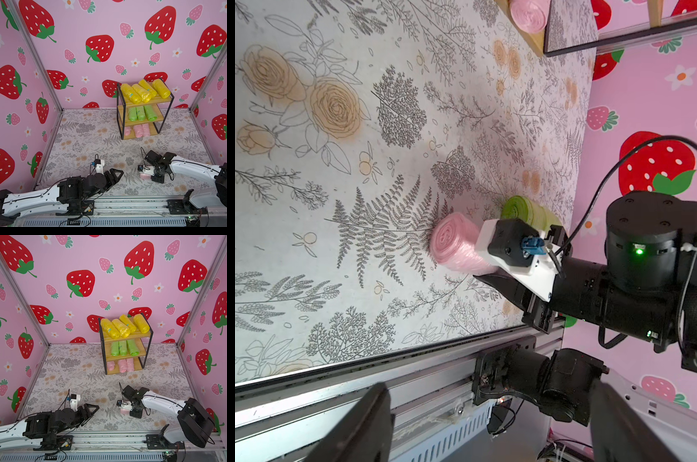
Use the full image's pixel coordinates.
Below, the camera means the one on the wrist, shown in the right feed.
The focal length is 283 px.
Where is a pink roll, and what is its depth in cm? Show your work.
Pixel: (453, 245)
Edge pixels: (445, 217), (469, 274)
Size in the image = sqrt((469 - 445)^2 + (274 - 217)^2) = 62 px
True size: about 6.2 cm
Distance = focal length * true size / size in the image = 283 * 6.2 / 62 = 28.3 cm
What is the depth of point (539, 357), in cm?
44.4
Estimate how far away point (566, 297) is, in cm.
27.5
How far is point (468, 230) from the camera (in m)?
0.289
